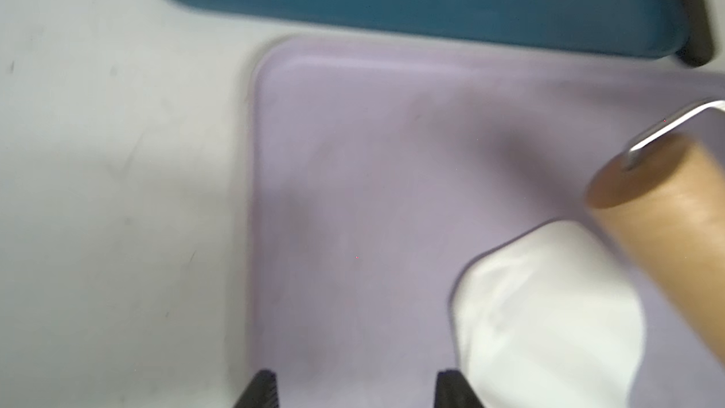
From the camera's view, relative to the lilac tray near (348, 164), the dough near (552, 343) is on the right.
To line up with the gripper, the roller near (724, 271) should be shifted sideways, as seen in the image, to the left.
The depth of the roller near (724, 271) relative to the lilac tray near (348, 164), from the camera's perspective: closer.
